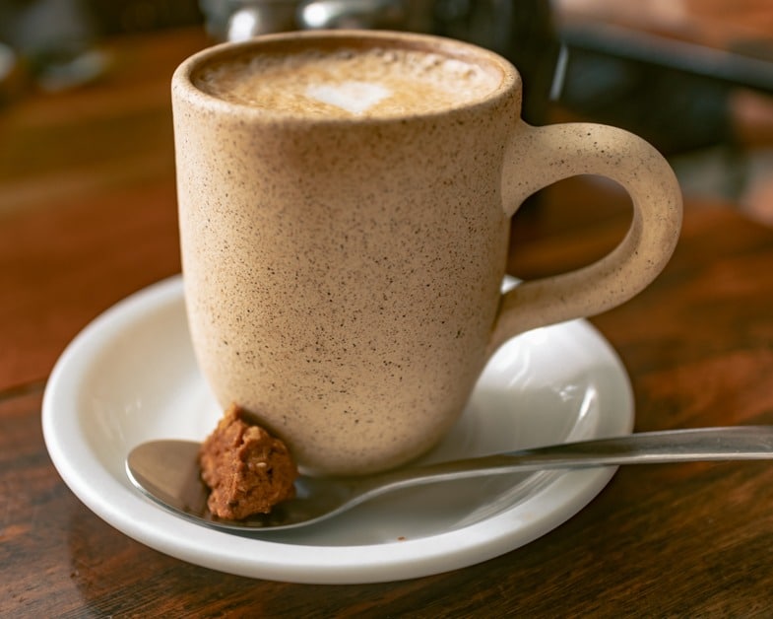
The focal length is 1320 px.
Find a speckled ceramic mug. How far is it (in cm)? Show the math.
Position in the image: (377, 232)
Opposite edges: (184, 263), (676, 184)
Apparent size = sqrt((676 - 184)**2 + (263 - 184)**2) = 498 px
True size ~ 11.2 cm
Distance = focal length * true size / apparent size = 1320 * 11.2 / 498 = 29.7 cm
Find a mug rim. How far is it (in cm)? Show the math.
Position in the image: (337, 40)
Opposite edges: (171, 79), (517, 70)
Apparent size = sqrt((517 - 171)**2 + (79 - 70)**2) = 346 px
True size ~ 8.3 cm
Distance = focal length * true size / apparent size = 1320 * 8.3 / 346 = 31.7 cm
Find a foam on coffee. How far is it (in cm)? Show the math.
Position in the image: (347, 81)
Opposite edges: (193, 78), (497, 84)
Apparent size = sqrt((497 - 193)**2 + (84 - 78)**2) = 304 px
True size ~ 7.4 cm
Distance = focal length * true size / apparent size = 1320 * 7.4 / 304 = 32.1 cm
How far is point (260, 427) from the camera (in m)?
0.31
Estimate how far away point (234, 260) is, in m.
0.29
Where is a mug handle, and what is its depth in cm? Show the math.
Position in the image: (623, 260)
Opposite edges: (560, 321), (615, 128)
Apparent size = sqrt((615 - 560)**2 + (321 - 128)**2) = 201 px
True size ~ 4.6 cm
Distance = focal length * true size / apparent size = 1320 * 4.6 / 201 = 30.2 cm
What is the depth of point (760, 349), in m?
0.38
